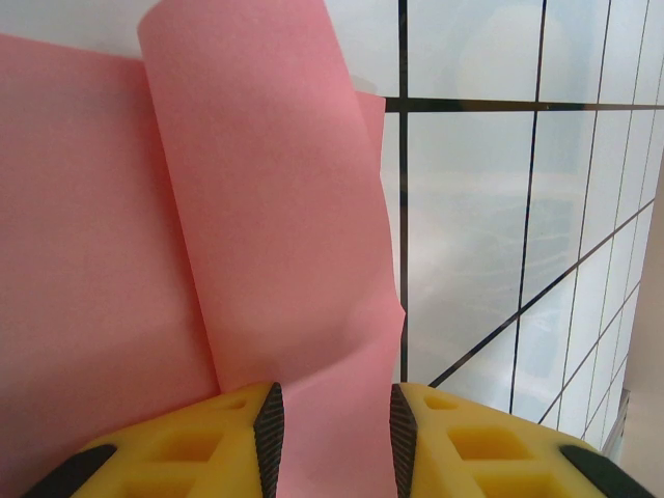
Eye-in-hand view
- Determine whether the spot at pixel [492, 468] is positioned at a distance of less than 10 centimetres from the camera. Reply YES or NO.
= YES
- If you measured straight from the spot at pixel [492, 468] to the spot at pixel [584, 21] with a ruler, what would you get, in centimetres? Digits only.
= 23.5
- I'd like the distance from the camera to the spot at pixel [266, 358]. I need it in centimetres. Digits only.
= 9.0
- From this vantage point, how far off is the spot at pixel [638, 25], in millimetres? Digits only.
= 284
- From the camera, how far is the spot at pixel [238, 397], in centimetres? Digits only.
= 8.1
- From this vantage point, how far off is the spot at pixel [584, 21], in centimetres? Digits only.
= 20.6
